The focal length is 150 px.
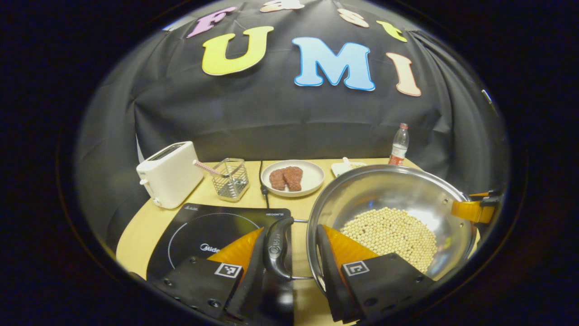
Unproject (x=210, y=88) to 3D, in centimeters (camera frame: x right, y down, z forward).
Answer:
(-34.1, -37.8, 47.1)

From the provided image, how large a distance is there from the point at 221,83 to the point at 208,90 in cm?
7.1

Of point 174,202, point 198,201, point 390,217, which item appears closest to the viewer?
point 390,217

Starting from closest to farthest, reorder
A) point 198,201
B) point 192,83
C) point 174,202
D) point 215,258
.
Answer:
point 215,258, point 174,202, point 198,201, point 192,83

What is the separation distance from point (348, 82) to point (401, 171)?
507 mm

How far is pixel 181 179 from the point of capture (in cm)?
37.9

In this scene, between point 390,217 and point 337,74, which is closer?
point 390,217

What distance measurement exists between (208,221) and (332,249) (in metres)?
0.281

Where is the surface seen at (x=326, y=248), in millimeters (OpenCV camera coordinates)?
(28, 71, 89)

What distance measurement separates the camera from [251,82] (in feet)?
1.588

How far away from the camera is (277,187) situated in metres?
0.440

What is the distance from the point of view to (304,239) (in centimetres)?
27.3

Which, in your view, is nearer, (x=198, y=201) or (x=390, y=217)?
(x=390, y=217)

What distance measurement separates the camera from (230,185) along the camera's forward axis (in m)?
0.382

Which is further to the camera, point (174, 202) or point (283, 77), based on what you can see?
point (283, 77)

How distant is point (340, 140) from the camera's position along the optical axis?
2.018ft

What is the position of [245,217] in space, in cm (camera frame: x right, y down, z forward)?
(-9.2, 12.6, 27.9)

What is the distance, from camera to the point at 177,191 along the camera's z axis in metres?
0.352

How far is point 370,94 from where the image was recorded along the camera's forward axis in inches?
19.98

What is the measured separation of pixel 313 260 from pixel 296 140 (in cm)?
57.2

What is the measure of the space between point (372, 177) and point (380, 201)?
5.8 centimetres

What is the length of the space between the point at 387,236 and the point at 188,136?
824 mm

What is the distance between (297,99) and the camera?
534mm
